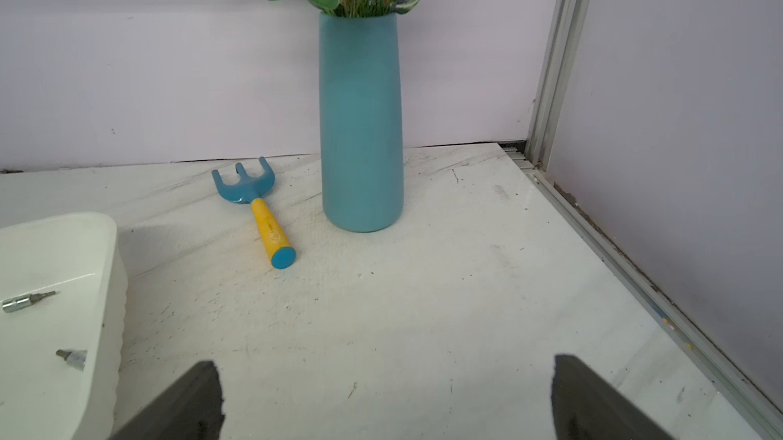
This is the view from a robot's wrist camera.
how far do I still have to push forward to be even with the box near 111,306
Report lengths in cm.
around 12.3 cm
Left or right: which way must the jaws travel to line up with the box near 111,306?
left
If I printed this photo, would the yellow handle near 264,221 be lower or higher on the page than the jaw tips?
higher
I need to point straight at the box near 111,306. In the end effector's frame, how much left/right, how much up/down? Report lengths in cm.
20.1 cm left; 10.2 cm down
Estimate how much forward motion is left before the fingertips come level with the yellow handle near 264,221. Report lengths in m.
around 0.254 m
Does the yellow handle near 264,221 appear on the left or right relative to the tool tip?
left
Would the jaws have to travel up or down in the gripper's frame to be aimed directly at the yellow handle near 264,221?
down
